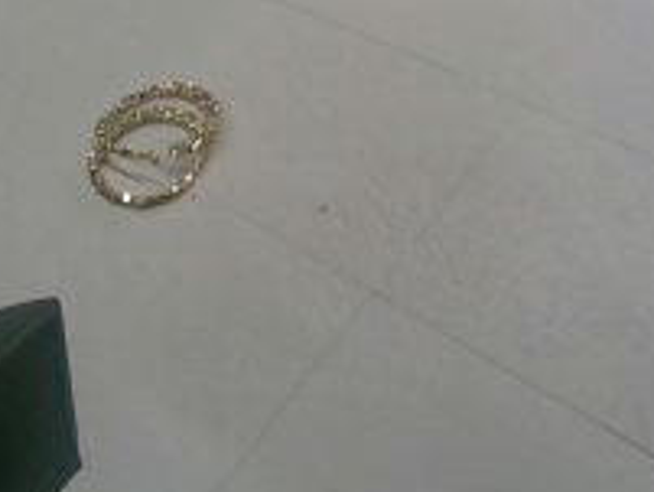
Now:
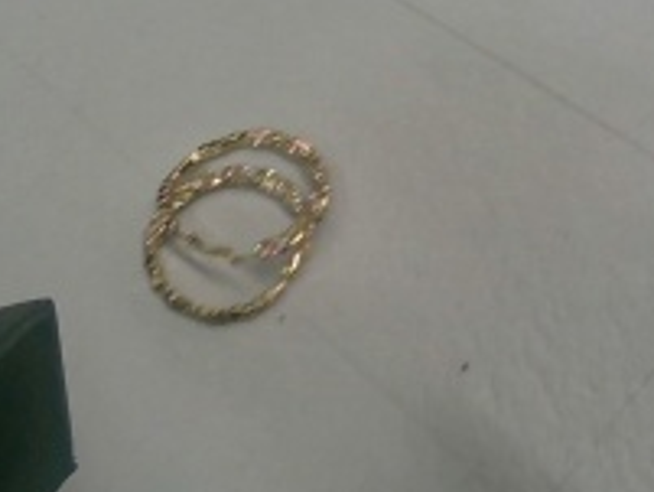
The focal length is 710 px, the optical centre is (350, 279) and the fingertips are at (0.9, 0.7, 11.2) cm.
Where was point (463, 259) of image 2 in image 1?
[317, 145]
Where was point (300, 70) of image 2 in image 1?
[191, 43]
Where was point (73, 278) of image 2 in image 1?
[36, 197]
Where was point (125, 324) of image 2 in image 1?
[78, 219]
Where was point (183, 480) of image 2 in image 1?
[132, 307]
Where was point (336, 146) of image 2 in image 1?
[221, 89]
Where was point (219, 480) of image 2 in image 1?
[158, 302]
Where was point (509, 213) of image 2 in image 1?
[347, 114]
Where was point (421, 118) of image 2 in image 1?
[281, 64]
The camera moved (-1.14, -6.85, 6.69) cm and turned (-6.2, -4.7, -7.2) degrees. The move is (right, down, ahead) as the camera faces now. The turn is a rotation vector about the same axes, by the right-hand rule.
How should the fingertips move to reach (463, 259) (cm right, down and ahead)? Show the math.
In image 1: (317, 145)
Lens distortion: small
Without the rotation = (317, 145) rotated by (6.2, 4.7, 7.2) degrees = (398, 64)
Parallax in y = 64 - 259 = -195 px
Pixels from centre = 64 - 279 = -215 px
Depth = (focal length × move down - pixels from centre × move ahead) / parallax = (710 × (-6.85) - (-215) × 6.69) / (-195) = (-4863.5 - (-1438.35)) / (-195) = -3425.15 / (-195) = 17.6 cm
Right of the camera = (x - centre x) × depth / focal length = (463 - 350) × 17.6 / 710 = 2.8 cm
Down from the camera = (y - centre y) × depth / focal length = (259 - 279) × 17.6 / 710 = -0.5 cm
Offset = (right, down, depth) - fingertips = (2.8, -0.5, 17.6) - (0.9, 0.7, 11.2) = (1.9, -1.2, 6.4) cm
Between the fingers? no
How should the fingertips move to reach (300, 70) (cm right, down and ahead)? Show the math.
In image 1: (191, 43)
Lens distortion: small
Without the rotation = (191, 43) rotated by (6.2, 4.7, 7.2) degrees = (282, -57)
Parallax in y = -57 - 70 = -127 px
Pixels from centre = -57 - 279 = -336 px
Depth = (focal length × move down - pixels from centre × move ahead) / parallax = (710 × (-6.85) - (-336) × 6.69) / (-127) = (-4863.5 - (-2247.84)) / (-127) = -2615.66 / (-127) = 20.6 cm
Right of the camera = (x - centre x) × depth / focal length = (300 - 350) × 20.6 / 710 = -1.5 cm
Down from the camera = (y - centre y) × depth / focal length = (70 - 279) × 20.6 / 710 = -6.1 cm
Offset = (right, down, depth) - fingertips = (-1.5, -6.1, 20.6) - (0.9, 0.7, 11.2) = (-2.4, -6.8, 9.4) cm
Between the fingers? no
